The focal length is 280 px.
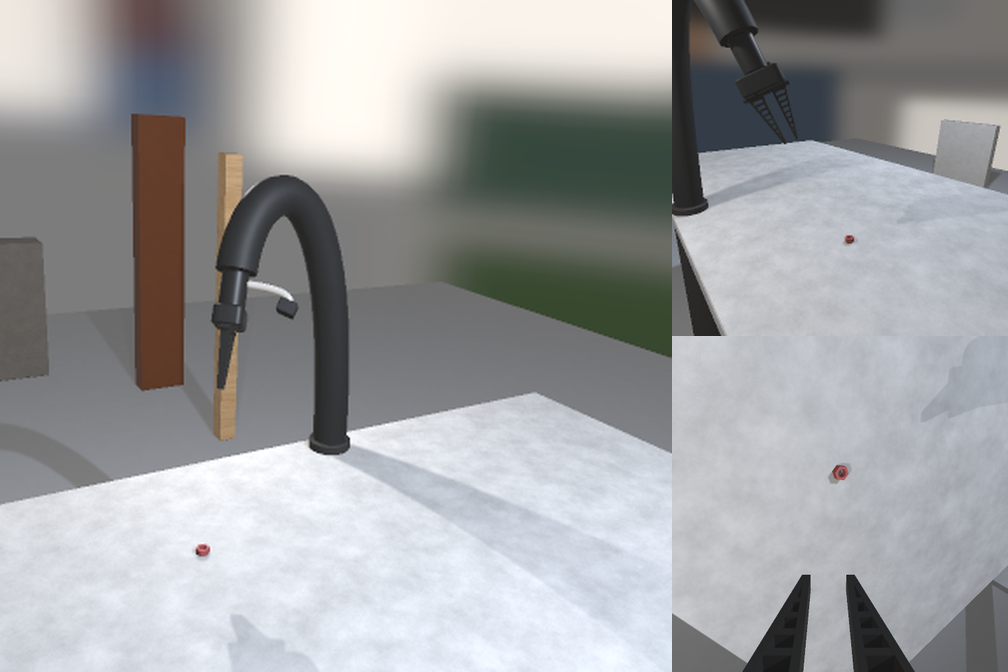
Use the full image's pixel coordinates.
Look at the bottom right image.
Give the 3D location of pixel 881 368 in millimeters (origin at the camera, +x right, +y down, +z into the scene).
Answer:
(56, -184, 387)

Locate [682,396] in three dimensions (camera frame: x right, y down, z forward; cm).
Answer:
(-16.6, -11.3, 29.0)

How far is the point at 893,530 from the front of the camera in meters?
0.498

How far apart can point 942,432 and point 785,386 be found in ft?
0.902

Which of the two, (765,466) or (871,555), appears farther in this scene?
(871,555)

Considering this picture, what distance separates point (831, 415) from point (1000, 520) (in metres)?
0.479

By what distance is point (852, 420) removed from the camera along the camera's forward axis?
392 millimetres

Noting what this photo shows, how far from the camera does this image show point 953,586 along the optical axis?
0.643 meters

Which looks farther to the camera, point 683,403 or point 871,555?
point 871,555

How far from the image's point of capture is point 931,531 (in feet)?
1.791

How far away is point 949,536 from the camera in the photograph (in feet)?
1.890

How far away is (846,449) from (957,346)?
233mm

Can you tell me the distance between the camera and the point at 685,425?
29.9 centimetres

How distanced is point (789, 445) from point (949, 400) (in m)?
0.276

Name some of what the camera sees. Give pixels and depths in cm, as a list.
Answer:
- nut (843, 474): 40.7 cm

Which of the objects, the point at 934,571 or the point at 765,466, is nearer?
the point at 765,466

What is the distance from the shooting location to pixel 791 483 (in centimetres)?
38.0

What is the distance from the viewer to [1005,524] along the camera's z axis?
65.6 centimetres
